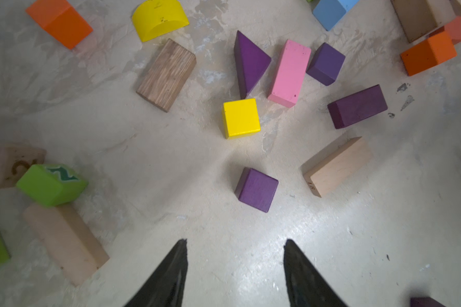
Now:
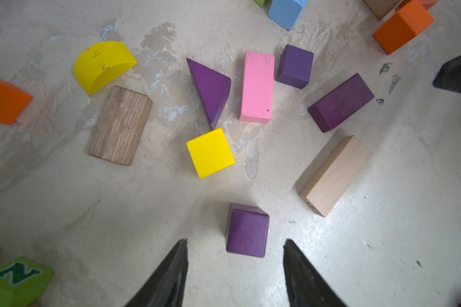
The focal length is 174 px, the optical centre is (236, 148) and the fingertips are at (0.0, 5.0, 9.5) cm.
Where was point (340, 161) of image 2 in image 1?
[345, 155]
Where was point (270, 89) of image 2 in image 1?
[301, 78]
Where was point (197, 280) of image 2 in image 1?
[204, 221]
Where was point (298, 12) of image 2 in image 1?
[341, 15]
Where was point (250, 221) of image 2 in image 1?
[263, 181]
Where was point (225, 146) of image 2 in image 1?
[255, 114]
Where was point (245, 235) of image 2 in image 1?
[256, 191]
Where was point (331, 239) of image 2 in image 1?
[321, 219]
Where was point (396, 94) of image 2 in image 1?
[406, 113]
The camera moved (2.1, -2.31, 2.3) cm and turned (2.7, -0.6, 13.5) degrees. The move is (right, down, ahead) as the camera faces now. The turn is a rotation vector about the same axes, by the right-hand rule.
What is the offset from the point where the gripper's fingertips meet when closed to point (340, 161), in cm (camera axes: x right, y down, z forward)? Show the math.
Same point in image 1: (345, 155)
Lens distortion: small
With the camera's turn undone = (345, 155) rotated by (-2.7, 0.6, -13.5) degrees = (347, 137)
Shift in y = 137 - 161 = -24 px
Pixels from centre = 137 - 148 = -11 px
Depth = (focal length * move down - pixels from centre * move ahead) / shift = (174 * (-2.31) - (-11) * 2.3) / (-24) = (-401.94 - (-25.3)) / (-24) = -376.64 / (-24) = 15.7 cm
Right of the camera = (x - centre x) * depth / focal length = (340 - 236) * 15.7 / 174 = 9.4 cm
Down from the camera = (y - centre y) * depth / focal length = (161 - 148) * 15.7 / 174 = 1.2 cm
Offset = (right, down, depth) - fingertips = (9.4, 1.2, 15.7) - (0.0, 5.0, 9.5) = (9.4, -3.8, 6.2) cm
Between the fingers? no
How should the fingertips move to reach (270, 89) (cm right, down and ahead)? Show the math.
Same point in image 1: (301, 78)
Lens distortion: small
With the camera's turn undone = (301, 78) rotated by (-2.7, 0.6, -13.5) degrees = (285, 74)
Shift in x = 285 - 270 = 15 px
Pixels from centre = 285 - 236 = 49 px
Depth = (focal length * move right - pixels from centre * move ahead) / shift = (174 * 2.1 - 49 * 2.3) / 15 = (365.4 - 112.7) / 15 = 252.7 / 15 = 16.8 cm
Right of the camera: about 3.3 cm
Down from the camera: about -5.3 cm
Offset = (right, down, depth) - fingertips = (3.3, -5.3, 16.8) - (0.0, 5.0, 9.5) = (3.3, -10.3, 7.3) cm
Between the fingers? no
